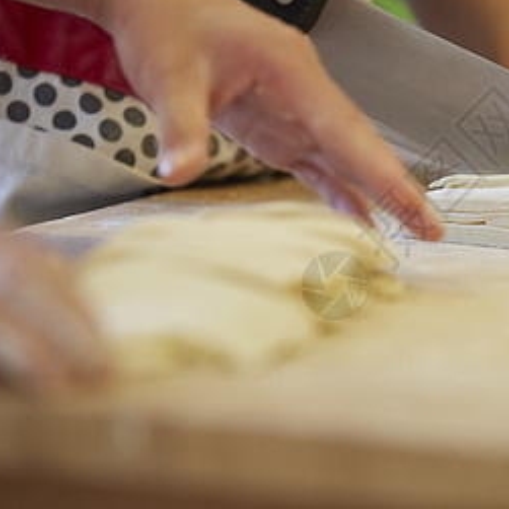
Q: The pale dough at (217, 284) is how far from the camera?
A: Around 22.5 inches
Q: The spot at (434, 100) and the spot at (136, 414): which of them is farther from the lens?
A: The spot at (434, 100)
Q: which is deeper the spot at (205, 295) or the spot at (63, 67)
A: The spot at (63, 67)
